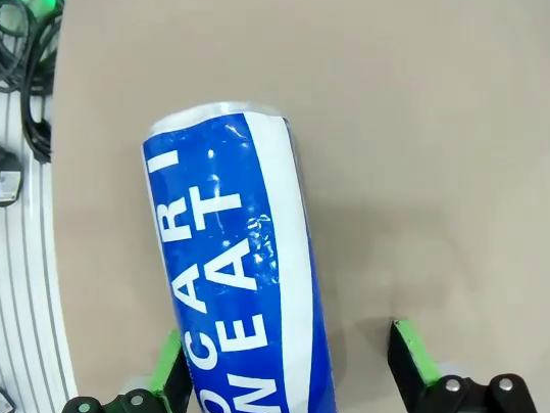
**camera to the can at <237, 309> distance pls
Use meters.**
0.097 m.

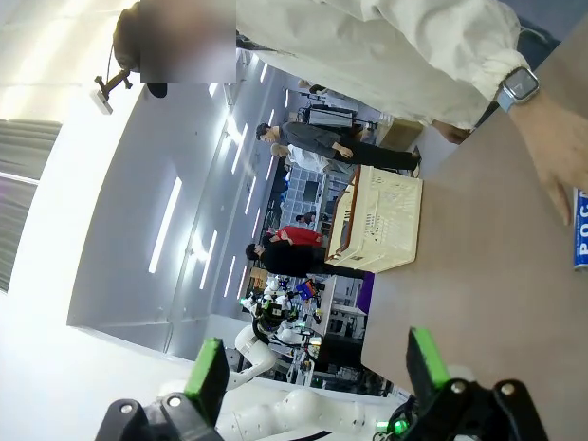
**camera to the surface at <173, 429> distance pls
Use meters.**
0.085 m.

